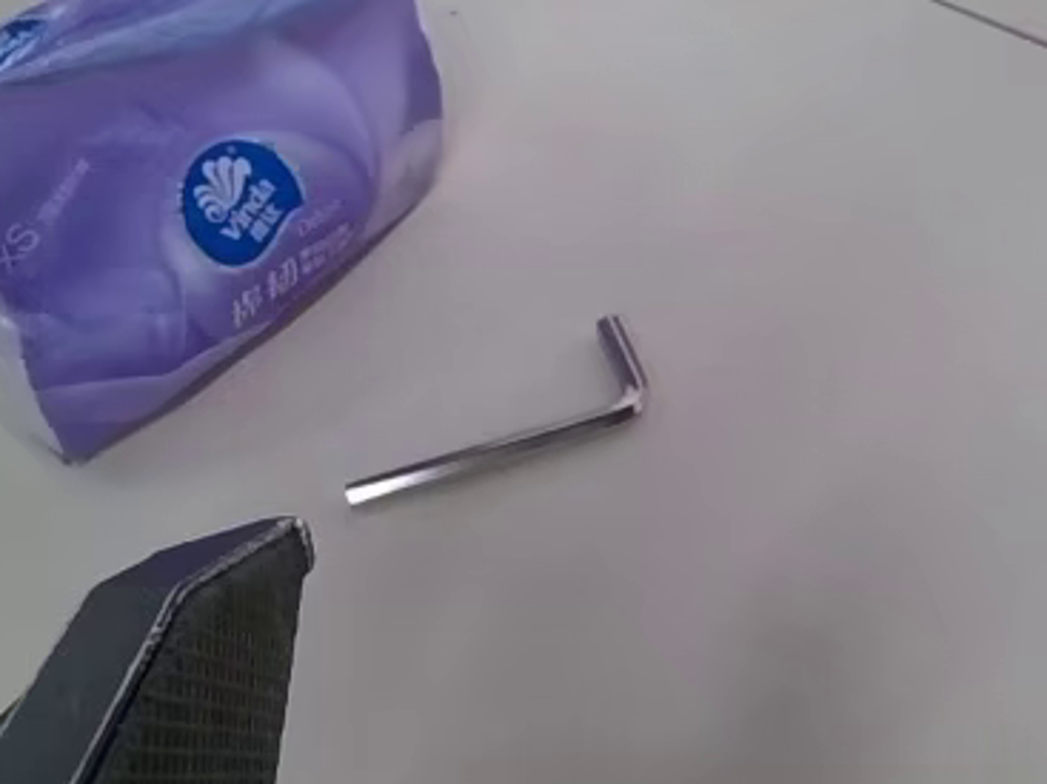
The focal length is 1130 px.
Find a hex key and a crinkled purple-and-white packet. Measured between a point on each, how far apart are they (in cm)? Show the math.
Hex key: at (489, 454), depth ≈ 22.7 cm
Crinkled purple-and-white packet: at (109, 189), depth ≈ 21.9 cm
Difference in the image plane ≈ 9.0 cm
Depth difference = 22.7 - 21.9 = 0.8 cm
Straight-line distance = √(difference in the image plane² + depth difference²) = √(9.0² + 0.8²) = 9.0 cm
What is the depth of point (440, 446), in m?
0.230
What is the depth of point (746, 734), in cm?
17.9
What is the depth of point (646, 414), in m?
0.233
